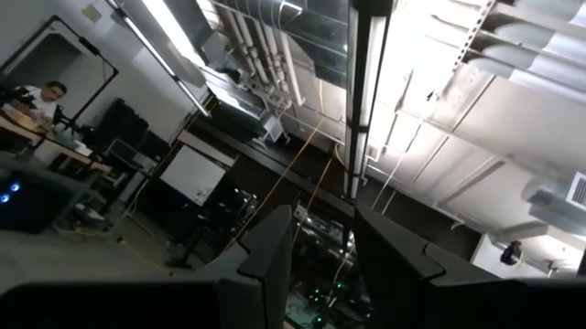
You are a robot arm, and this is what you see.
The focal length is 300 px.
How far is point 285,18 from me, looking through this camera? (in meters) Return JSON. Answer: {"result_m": 2.272}
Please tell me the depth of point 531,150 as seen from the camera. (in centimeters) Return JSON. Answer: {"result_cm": 273.7}
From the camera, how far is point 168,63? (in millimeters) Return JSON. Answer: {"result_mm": 4064}
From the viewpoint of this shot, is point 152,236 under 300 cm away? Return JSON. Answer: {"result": false}
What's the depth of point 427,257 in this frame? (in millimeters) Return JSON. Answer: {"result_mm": 66}
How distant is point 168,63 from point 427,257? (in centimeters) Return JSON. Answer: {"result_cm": 461.2}
